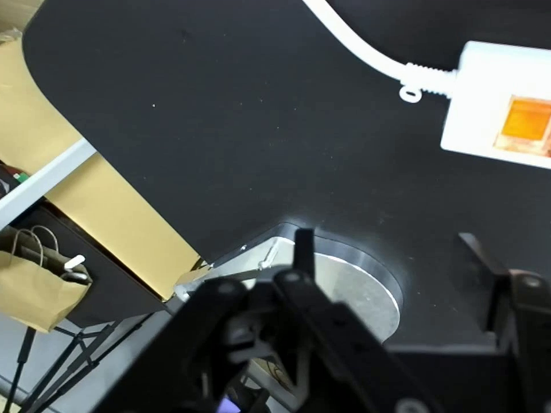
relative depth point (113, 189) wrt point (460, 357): 107.4 cm
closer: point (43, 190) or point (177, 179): point (177, 179)
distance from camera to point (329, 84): 28.1 cm
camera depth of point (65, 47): 35.6 cm
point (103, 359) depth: 181.7 cm
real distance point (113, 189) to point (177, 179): 82.5 cm
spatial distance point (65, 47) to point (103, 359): 173.9 cm
